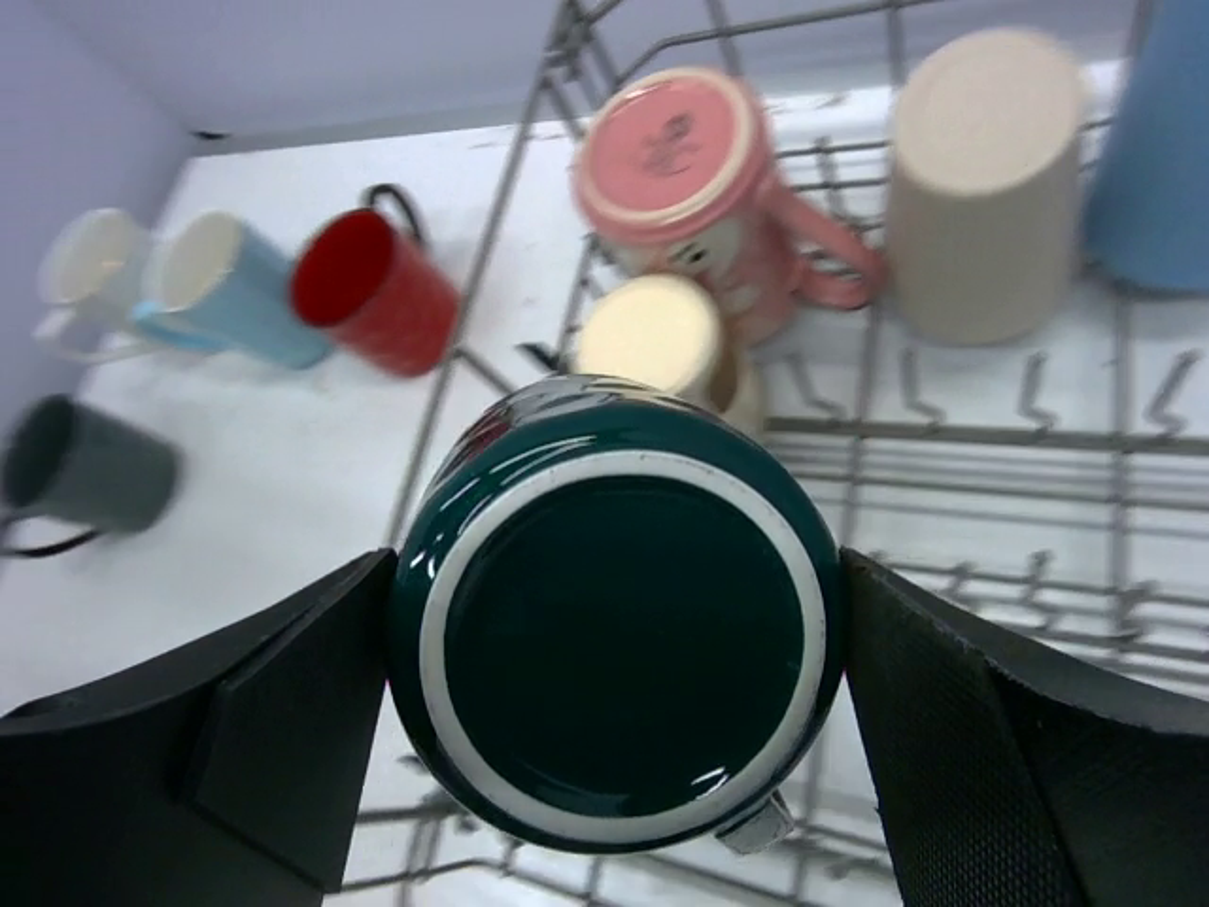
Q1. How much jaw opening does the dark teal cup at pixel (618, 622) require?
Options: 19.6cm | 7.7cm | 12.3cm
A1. 7.7cm

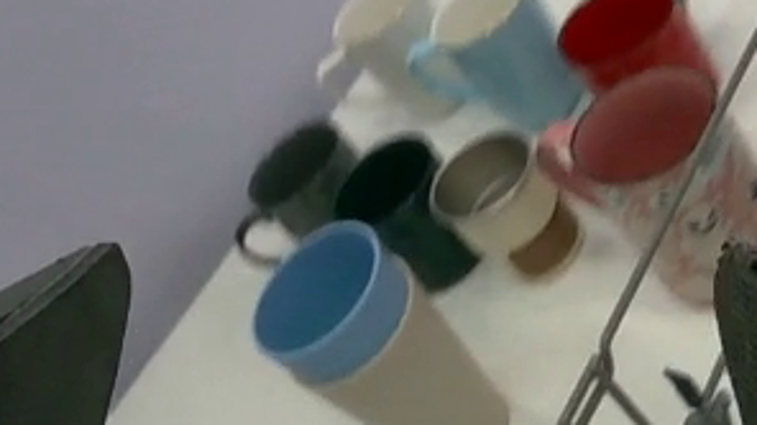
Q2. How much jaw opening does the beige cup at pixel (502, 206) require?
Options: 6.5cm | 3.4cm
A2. 6.5cm

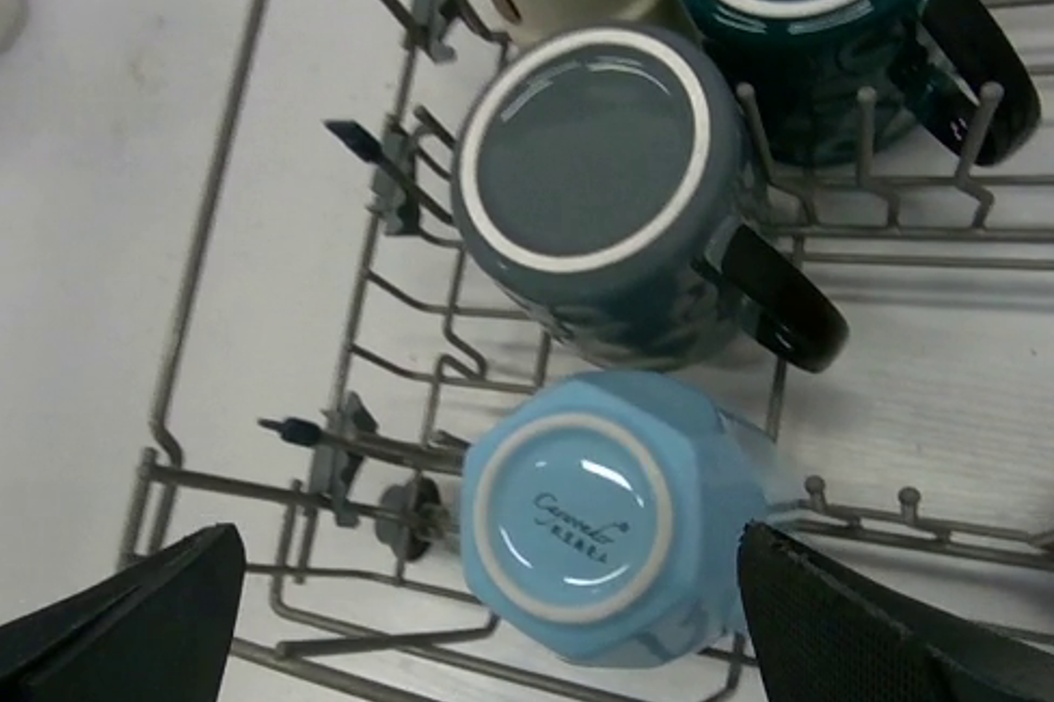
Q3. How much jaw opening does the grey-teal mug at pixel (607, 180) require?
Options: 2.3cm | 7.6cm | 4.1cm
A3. 7.6cm

